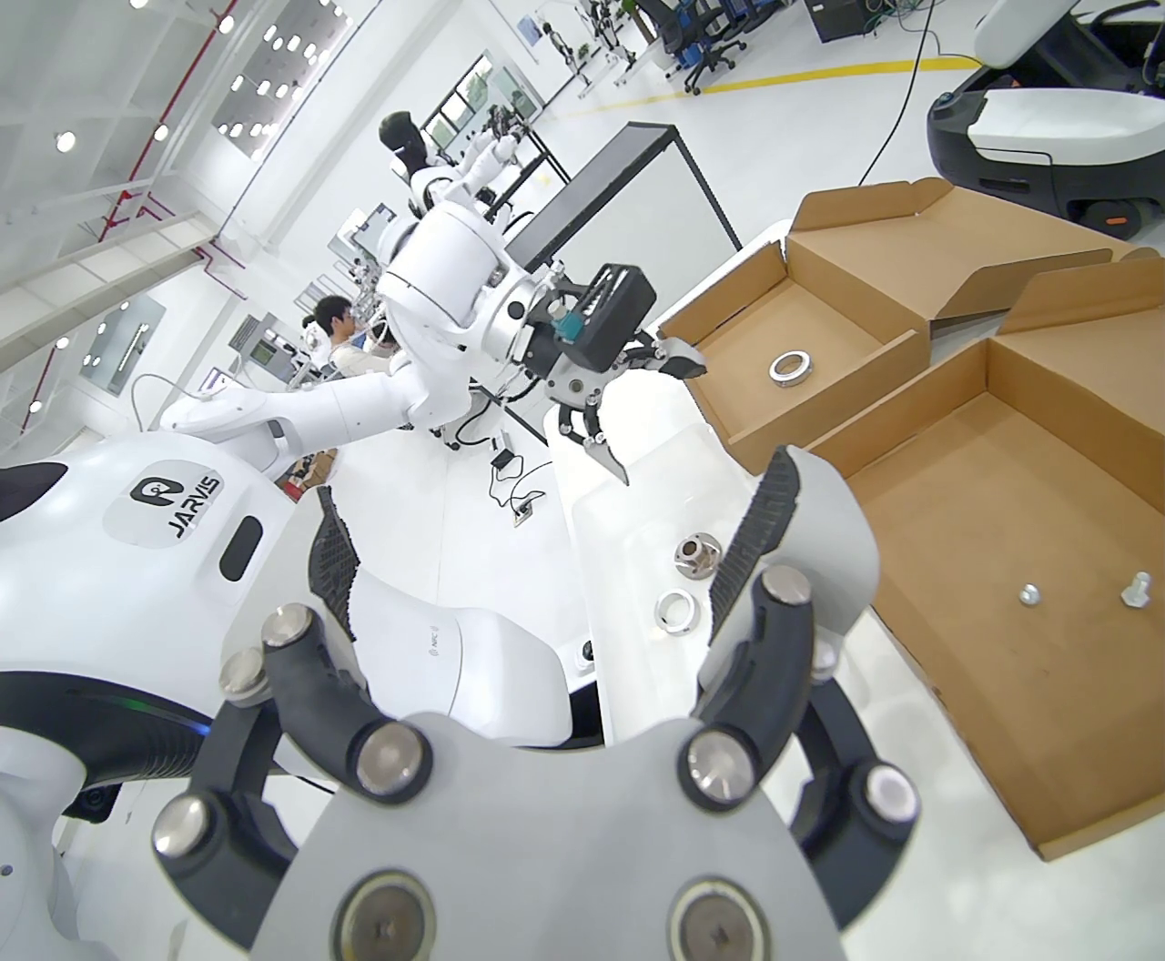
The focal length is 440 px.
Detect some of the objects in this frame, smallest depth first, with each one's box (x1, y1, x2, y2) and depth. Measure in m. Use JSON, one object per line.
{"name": "silver metal bolt", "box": [761, 565, 812, 605], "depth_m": 0.074}
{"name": "silver metal ring", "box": [654, 589, 699, 636], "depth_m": 0.466}
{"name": "metal flange nut", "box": [674, 532, 723, 581], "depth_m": 0.483}
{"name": "cardboard box", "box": [662, 178, 1157, 473], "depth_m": 0.490}
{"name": "silver metal ring", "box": [769, 350, 813, 388], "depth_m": 0.538}

